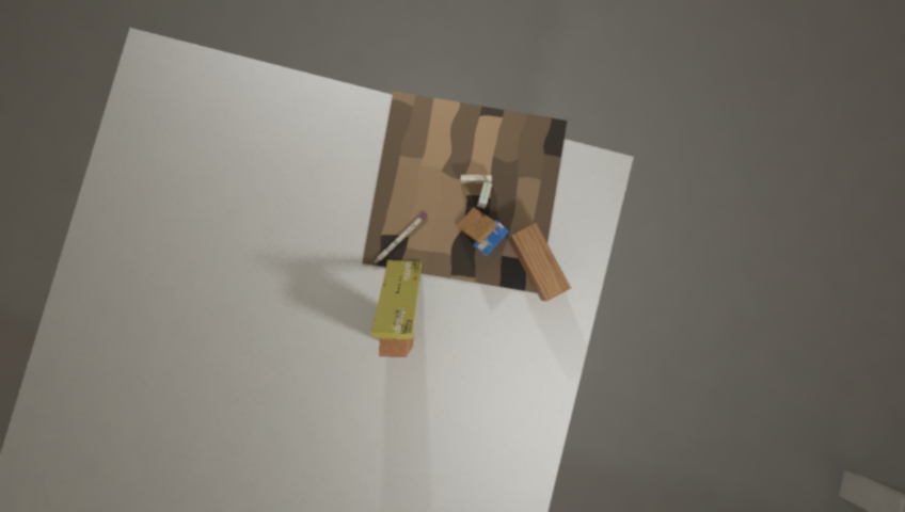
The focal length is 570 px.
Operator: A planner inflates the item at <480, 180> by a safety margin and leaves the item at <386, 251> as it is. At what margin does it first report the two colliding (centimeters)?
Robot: 8.5
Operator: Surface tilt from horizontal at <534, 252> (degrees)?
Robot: 0
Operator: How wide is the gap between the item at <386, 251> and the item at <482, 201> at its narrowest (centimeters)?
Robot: 9.3
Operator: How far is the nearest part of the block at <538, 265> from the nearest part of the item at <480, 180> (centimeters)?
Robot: 10.5
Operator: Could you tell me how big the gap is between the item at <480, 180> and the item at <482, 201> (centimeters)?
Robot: 0.6
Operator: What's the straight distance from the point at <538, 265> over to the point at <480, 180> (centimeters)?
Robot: 18.5
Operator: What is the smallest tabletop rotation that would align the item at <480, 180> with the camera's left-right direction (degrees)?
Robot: 1
